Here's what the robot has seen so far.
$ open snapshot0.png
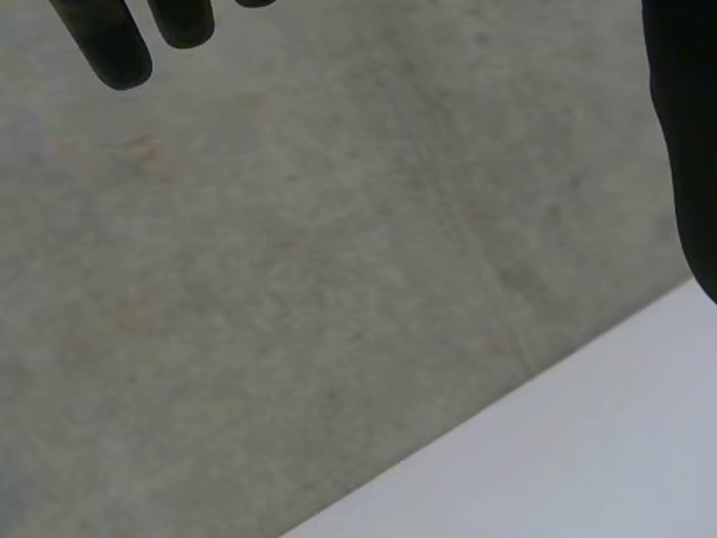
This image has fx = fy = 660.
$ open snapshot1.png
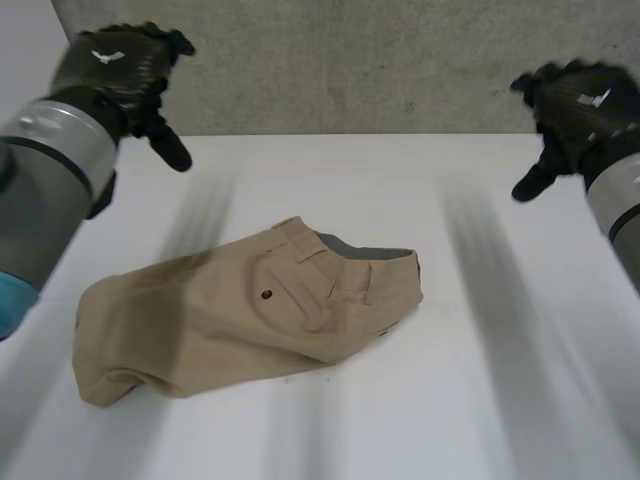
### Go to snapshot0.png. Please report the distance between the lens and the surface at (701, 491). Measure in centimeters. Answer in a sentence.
It's about 45.4 cm away.

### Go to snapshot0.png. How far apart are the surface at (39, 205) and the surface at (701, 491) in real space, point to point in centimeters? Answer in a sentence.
It comes to 60.1 cm.

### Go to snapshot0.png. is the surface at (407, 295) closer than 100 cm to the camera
yes

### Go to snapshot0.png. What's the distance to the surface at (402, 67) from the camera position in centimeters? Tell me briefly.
66.5 cm or so.

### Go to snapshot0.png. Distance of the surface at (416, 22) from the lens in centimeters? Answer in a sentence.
It's about 66.1 cm away.

